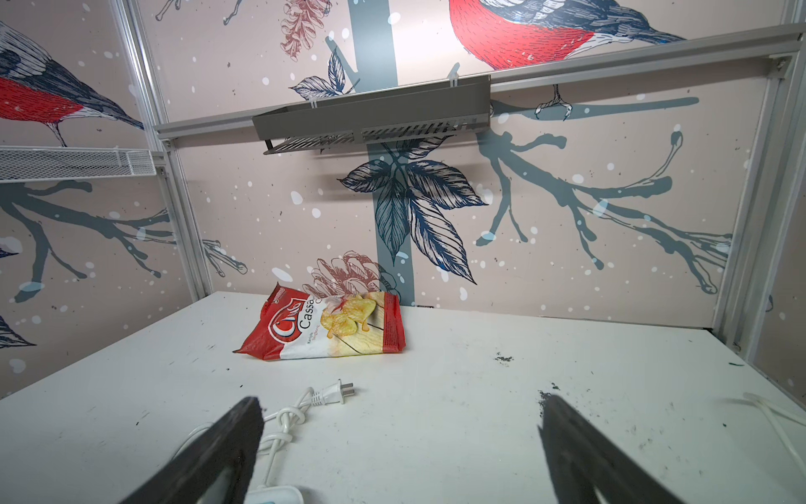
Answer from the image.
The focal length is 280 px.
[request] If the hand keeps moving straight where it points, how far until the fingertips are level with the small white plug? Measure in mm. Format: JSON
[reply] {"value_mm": 199}
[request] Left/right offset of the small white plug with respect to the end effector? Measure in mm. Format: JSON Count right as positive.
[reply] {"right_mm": -92}
